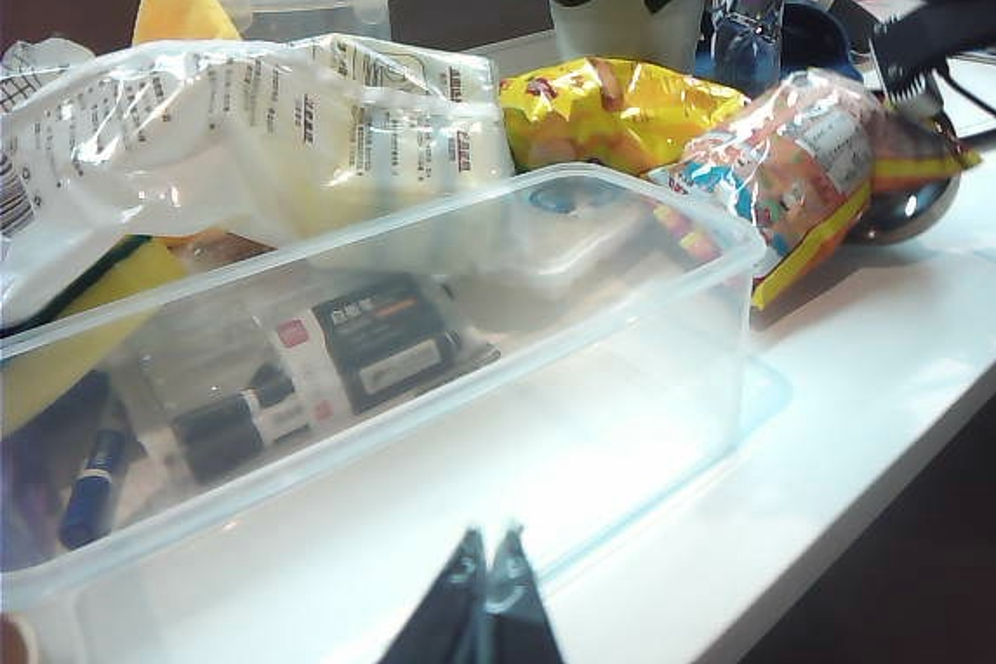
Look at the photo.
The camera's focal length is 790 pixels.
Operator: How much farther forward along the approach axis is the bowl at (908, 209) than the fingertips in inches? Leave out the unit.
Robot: 14
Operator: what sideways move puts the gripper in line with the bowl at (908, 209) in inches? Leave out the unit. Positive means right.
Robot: +8
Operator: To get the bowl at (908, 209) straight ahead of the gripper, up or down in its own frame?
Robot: down
